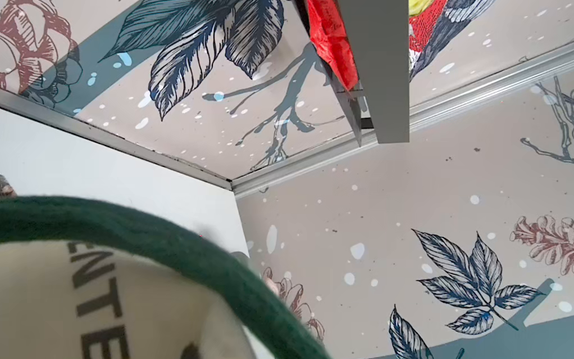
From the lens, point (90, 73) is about 42.5 centimeters away.
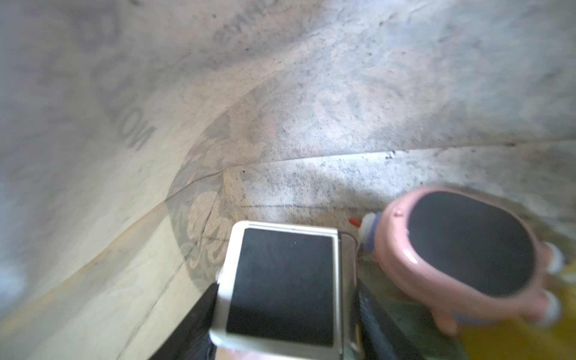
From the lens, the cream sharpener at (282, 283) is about 7.9 centimeters away.
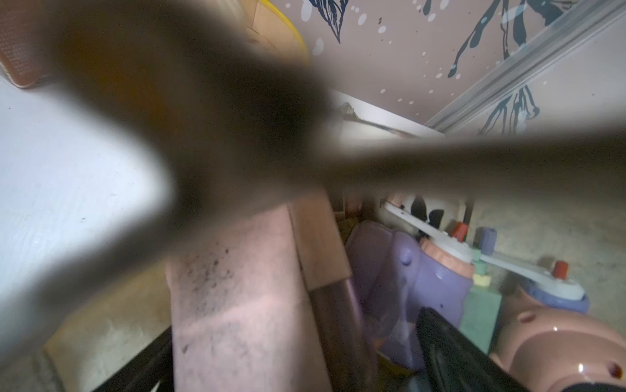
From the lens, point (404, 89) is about 45.2 centimeters away.
